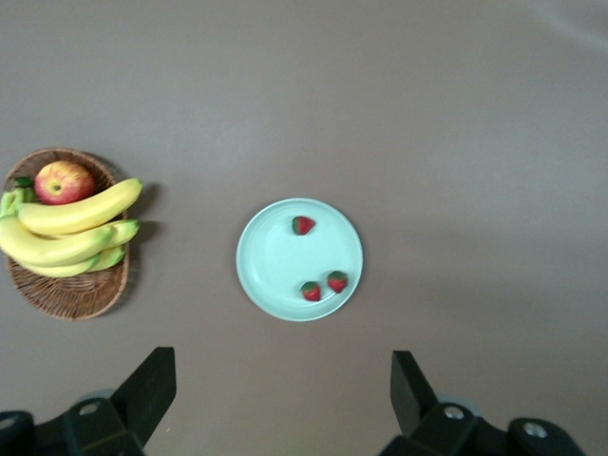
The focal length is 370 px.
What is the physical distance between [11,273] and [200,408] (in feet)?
1.268

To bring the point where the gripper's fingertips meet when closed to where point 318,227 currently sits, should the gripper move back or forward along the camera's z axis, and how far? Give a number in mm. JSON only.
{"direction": "forward", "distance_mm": 434}

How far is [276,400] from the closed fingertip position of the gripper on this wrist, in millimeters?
537

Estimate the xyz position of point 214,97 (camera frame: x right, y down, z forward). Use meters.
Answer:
(-0.146, -0.212, 0.578)

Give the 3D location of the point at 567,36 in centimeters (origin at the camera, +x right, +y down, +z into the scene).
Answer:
(39.0, -29.2, 54.7)

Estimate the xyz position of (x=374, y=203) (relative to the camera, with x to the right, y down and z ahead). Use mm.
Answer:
(109, -46, 593)

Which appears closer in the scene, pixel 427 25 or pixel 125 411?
pixel 125 411

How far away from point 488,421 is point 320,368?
304 mm

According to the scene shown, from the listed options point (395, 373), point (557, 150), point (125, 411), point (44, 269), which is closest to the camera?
point (125, 411)

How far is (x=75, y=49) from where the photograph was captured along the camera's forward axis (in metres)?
0.575

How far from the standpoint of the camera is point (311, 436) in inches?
25.67

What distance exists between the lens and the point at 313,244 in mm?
602

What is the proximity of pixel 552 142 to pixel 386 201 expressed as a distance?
273 mm

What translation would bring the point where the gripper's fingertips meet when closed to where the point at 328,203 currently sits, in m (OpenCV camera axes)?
(0.045, -0.108, 0.431)

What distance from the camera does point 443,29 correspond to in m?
0.550

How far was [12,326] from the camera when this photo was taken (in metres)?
0.645

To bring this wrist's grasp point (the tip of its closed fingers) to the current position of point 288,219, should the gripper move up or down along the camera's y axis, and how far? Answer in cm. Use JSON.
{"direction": "up", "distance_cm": 8.2}

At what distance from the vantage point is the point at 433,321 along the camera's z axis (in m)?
0.613

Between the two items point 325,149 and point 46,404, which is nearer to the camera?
point 325,149

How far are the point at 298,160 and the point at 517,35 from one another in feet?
1.238

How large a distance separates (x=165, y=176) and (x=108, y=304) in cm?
22.9

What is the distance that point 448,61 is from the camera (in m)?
0.556

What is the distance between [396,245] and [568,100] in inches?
13.48

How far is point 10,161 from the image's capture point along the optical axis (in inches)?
23.81

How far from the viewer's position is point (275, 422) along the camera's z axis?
651 millimetres

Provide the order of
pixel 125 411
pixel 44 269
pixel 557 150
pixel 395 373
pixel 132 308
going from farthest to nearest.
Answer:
pixel 132 308 > pixel 557 150 > pixel 44 269 > pixel 395 373 > pixel 125 411
